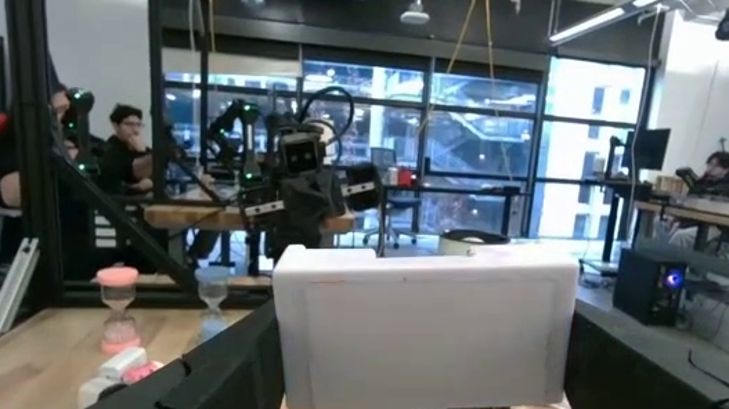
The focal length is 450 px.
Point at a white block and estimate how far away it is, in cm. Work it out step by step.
Location: (423, 329)
Edge pixels: (425, 256), (425, 408)
Size in the image = 408 - 256 = 152 px
Physical size: about 4.0 cm
Distance = focal length * physical size / size in the image = 450 * 4.0 / 152 = 11.8 cm
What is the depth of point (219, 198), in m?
1.817
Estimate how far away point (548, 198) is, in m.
4.572
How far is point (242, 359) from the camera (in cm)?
7.6
